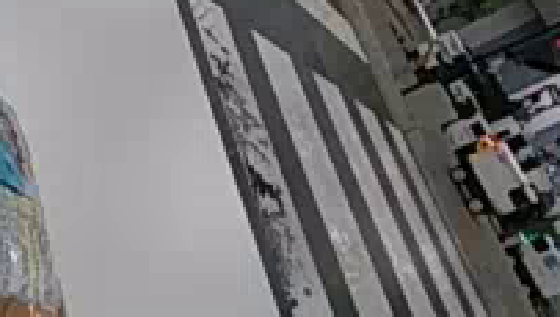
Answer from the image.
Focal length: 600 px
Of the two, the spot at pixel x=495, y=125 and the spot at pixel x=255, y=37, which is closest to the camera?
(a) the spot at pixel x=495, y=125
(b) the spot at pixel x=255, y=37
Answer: (b) the spot at pixel x=255, y=37
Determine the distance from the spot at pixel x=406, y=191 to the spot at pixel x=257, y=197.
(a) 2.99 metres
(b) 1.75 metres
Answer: (a) 2.99 metres
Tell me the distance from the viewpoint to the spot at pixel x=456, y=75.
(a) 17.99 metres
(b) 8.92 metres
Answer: (b) 8.92 metres
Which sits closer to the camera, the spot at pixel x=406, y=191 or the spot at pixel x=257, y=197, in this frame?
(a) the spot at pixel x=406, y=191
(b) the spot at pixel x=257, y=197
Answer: (b) the spot at pixel x=257, y=197
